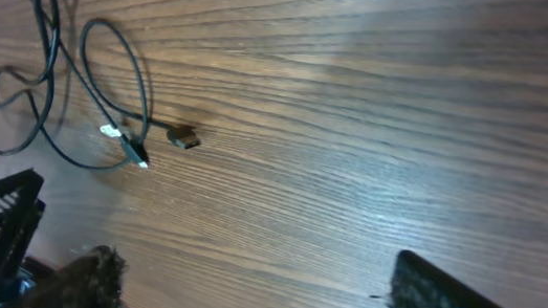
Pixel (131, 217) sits 0.342 meters from the camera.
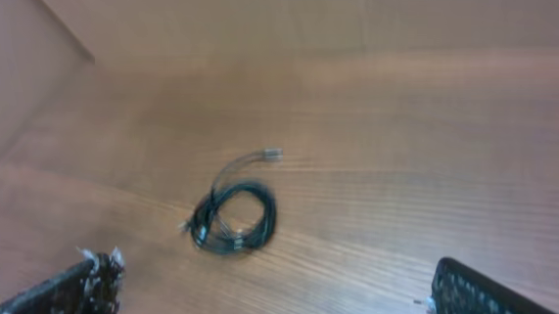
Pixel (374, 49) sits 0.599 meters from the camera.
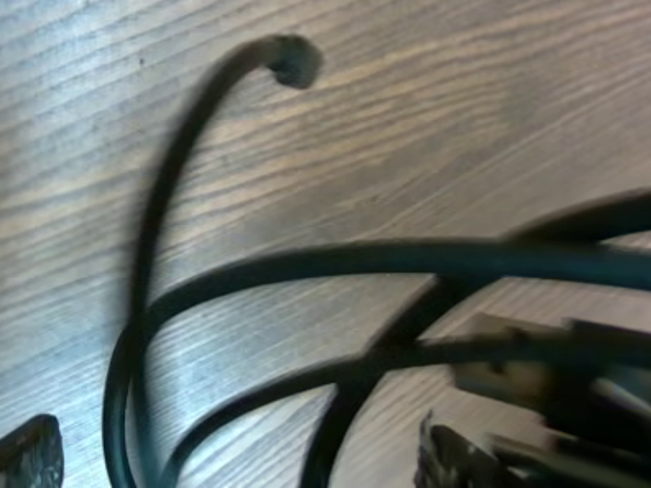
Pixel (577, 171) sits 0.414 meters from the camera.
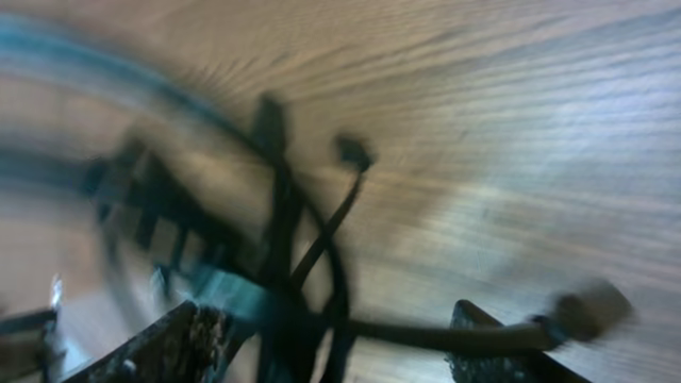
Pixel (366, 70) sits 0.321 meters from the camera.
